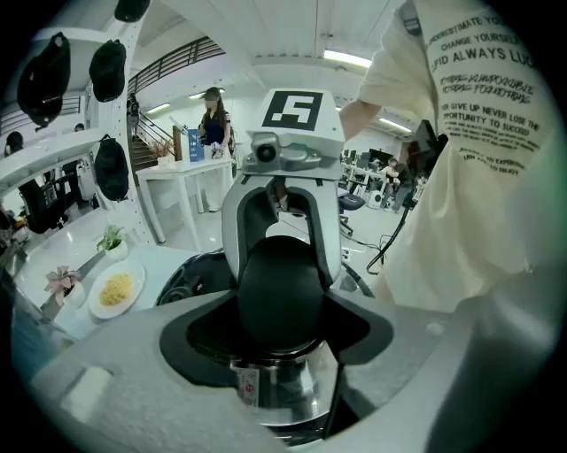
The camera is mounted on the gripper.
true distance the spot at (x=252, y=109) to the spot at (x=246, y=114): 0.8 ft.
the spot at (x=236, y=244) / the spot at (x=306, y=117) distance: 0.4 ft.
sensor-to-spot at (x=236, y=244) distance: 0.4 ft.
depth reading for the spot at (x=306, y=117): 0.3 ft.
